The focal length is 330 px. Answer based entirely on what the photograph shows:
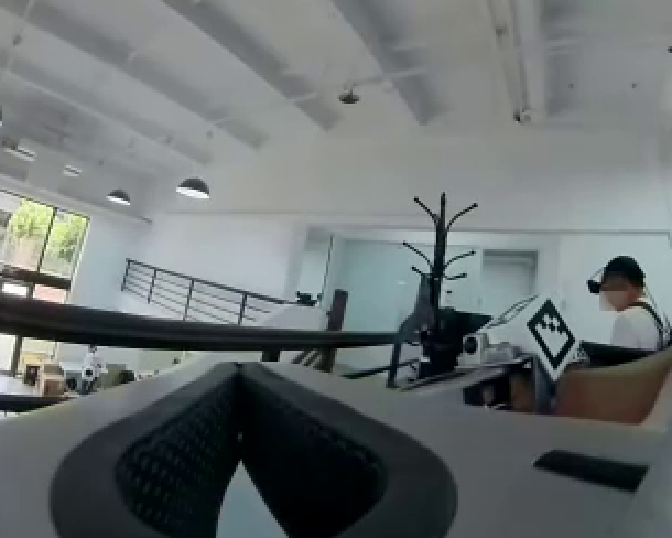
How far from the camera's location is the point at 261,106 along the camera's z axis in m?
4.21

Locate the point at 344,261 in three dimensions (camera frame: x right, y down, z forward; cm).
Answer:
(16.5, -13.7, 624.5)

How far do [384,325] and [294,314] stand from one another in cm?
233.8

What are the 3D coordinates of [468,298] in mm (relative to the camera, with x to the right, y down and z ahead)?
(2086, 496, 5466)

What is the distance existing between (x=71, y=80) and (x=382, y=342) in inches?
210.71

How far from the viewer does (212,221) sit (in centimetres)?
591.6

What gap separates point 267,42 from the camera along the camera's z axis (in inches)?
120.89

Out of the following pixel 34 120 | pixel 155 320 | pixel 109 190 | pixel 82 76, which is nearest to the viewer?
pixel 155 320

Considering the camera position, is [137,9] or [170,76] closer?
[137,9]

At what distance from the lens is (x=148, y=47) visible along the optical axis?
3.02 m

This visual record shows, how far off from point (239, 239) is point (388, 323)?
2.92 metres

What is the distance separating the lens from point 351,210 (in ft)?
15.60

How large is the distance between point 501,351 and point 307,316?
386.2cm

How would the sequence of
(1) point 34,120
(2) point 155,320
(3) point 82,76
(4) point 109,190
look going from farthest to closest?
(4) point 109,190 → (1) point 34,120 → (3) point 82,76 → (2) point 155,320

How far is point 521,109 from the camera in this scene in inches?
129.30

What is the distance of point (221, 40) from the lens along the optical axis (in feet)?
9.27

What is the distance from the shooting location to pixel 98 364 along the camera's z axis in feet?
19.55

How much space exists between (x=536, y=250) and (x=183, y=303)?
6035 millimetres

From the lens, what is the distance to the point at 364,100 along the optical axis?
3.96m

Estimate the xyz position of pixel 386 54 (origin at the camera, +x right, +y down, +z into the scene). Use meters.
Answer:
(0.610, -2.076, 2.960)

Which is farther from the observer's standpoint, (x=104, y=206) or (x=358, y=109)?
(x=104, y=206)

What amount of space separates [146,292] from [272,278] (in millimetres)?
2769

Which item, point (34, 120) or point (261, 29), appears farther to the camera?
point (34, 120)
